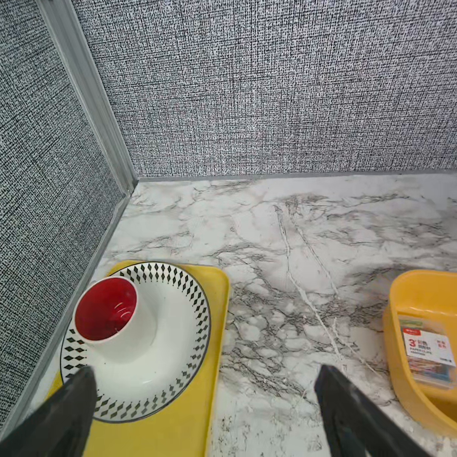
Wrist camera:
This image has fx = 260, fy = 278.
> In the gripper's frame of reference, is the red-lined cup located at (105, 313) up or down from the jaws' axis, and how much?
156 millimeters down.
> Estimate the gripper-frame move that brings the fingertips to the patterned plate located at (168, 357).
44 millimeters left; 201 millimeters down; 169 millimeters forward.
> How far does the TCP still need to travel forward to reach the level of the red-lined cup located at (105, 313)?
197 millimeters.
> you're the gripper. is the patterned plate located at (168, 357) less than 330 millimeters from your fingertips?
Yes.
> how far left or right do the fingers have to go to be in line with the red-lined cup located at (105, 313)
129 millimeters left.
